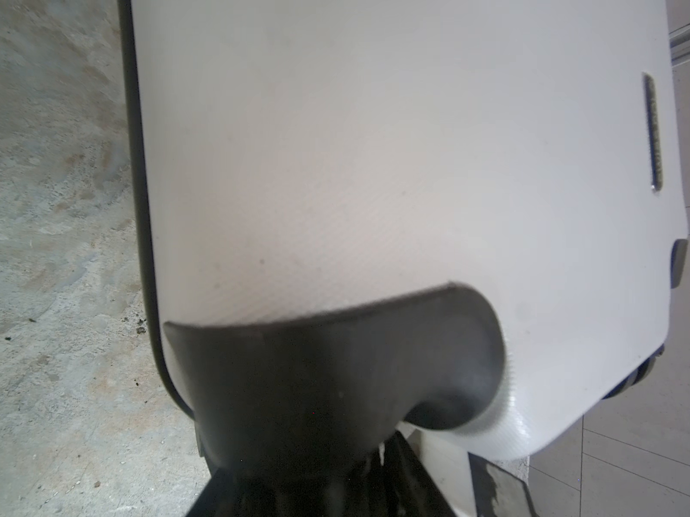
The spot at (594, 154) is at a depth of 11.6 cm.
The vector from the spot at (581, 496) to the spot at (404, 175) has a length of 71.1 cm.
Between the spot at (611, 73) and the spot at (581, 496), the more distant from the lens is the spot at (581, 496).
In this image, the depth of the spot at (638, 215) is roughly 13.8 cm.
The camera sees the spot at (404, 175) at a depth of 6.4 cm.
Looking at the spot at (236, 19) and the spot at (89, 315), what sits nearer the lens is the spot at (236, 19).
